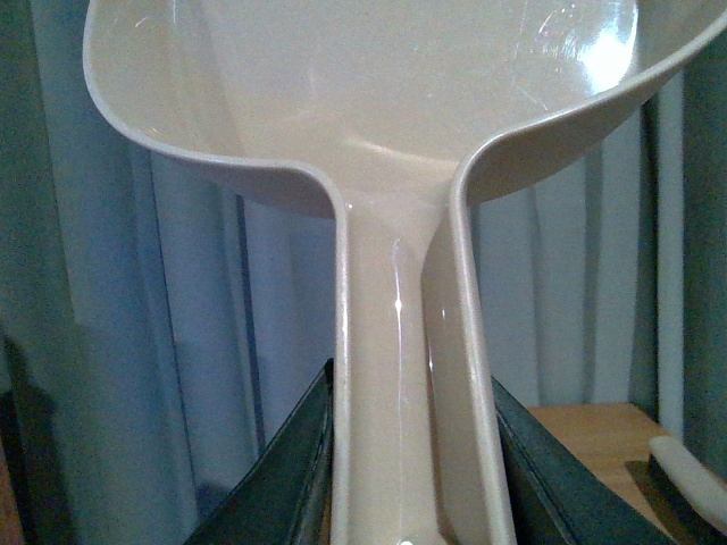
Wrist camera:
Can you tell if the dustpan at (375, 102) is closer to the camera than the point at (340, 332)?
no
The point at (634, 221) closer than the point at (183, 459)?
yes
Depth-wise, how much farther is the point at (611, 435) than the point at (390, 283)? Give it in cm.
57.7 centimeters
